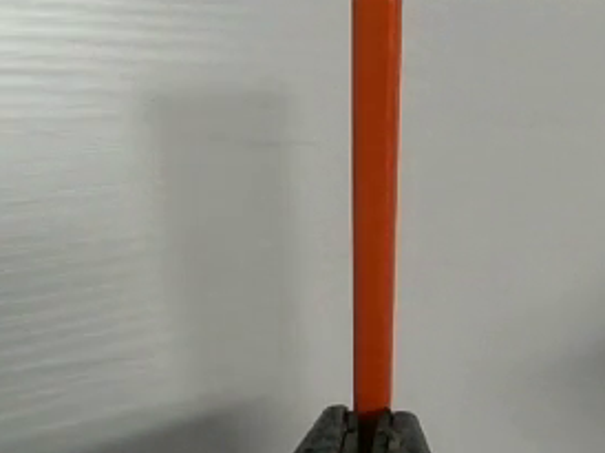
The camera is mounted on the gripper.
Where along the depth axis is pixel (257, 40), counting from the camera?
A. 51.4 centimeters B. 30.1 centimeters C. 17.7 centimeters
C

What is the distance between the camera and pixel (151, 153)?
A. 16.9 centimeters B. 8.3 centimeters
A

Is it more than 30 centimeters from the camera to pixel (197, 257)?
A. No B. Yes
A

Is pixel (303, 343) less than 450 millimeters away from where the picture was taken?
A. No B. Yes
B

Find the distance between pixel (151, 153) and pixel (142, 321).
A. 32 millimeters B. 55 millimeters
A

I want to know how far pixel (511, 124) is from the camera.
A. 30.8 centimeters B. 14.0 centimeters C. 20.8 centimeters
C

